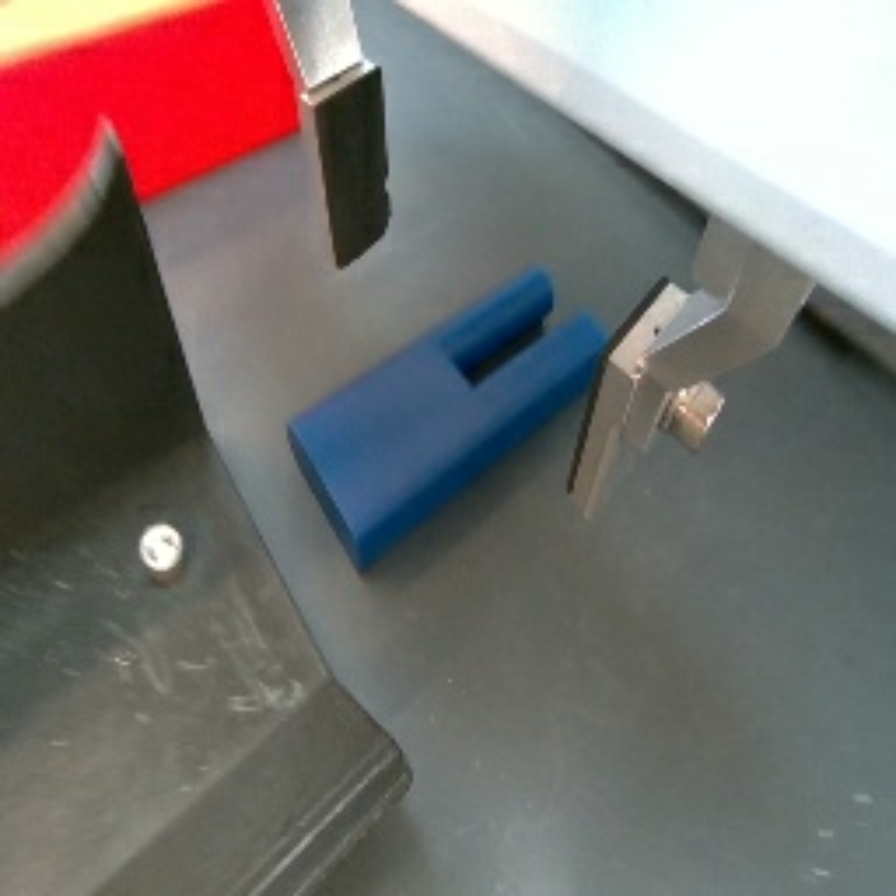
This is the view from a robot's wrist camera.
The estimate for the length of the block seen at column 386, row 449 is 99 mm.
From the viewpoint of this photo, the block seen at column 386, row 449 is 153 mm away.
